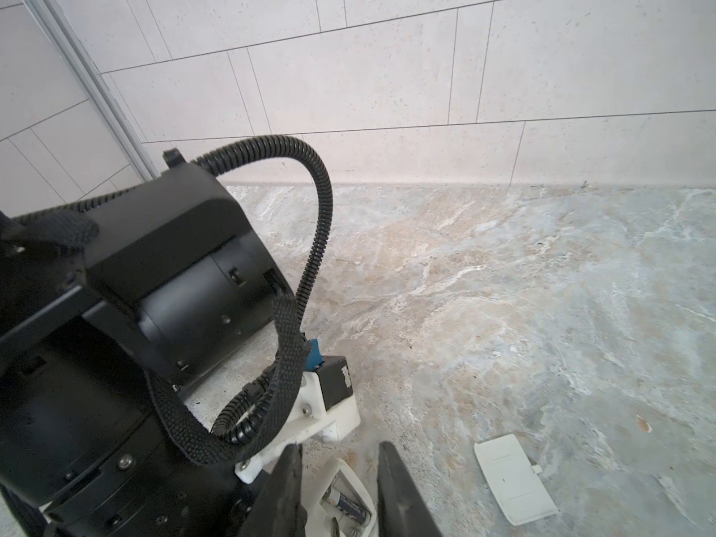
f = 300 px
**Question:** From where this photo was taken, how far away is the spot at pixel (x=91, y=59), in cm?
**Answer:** around 54.2 centimetres

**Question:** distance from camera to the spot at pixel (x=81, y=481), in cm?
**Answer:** around 9.5 centimetres

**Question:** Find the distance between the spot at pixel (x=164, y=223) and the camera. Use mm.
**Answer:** around 98 millimetres

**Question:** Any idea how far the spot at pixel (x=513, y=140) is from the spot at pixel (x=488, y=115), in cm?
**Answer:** around 5.1 centimetres

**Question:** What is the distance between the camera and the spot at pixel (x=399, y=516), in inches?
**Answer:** around 2.4 inches

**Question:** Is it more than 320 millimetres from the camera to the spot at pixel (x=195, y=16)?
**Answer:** yes

